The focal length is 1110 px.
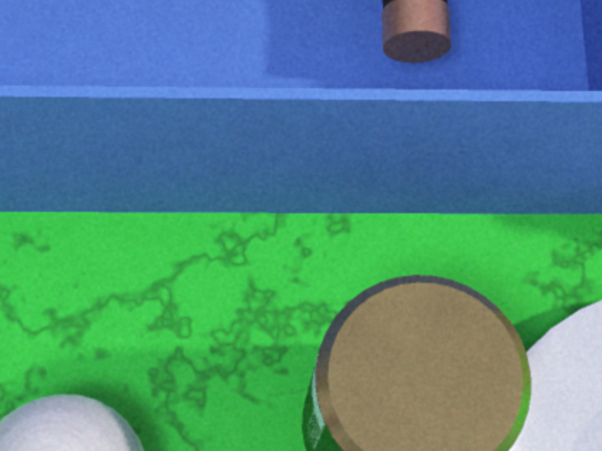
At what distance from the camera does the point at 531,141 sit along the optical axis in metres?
0.431

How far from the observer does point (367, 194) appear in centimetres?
48.4

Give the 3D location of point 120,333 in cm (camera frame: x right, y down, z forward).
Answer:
(-7.9, 4.7, 48.5)

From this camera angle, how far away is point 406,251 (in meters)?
0.503

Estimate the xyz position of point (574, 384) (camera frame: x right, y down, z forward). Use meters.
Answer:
(0.117, 0.068, 0.475)

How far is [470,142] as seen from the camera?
0.432 m

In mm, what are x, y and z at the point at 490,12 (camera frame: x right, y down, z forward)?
(92, -103, 541)

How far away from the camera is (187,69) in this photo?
52.4 centimetres

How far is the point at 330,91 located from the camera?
0.395 meters

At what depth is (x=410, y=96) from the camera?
1.297 ft

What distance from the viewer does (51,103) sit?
1.293ft

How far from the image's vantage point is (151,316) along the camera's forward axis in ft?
1.601

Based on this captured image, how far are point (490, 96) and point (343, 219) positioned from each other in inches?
5.02
